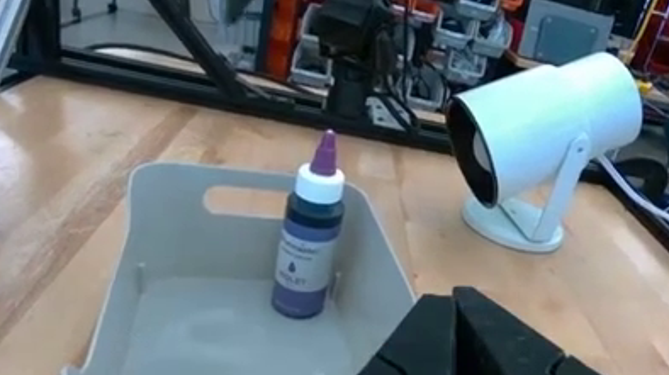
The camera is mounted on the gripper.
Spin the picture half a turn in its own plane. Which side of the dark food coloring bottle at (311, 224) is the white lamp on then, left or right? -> left
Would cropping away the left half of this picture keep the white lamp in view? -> yes
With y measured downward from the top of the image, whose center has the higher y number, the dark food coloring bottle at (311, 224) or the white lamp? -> the dark food coloring bottle
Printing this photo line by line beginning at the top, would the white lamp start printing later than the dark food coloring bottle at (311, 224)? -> no
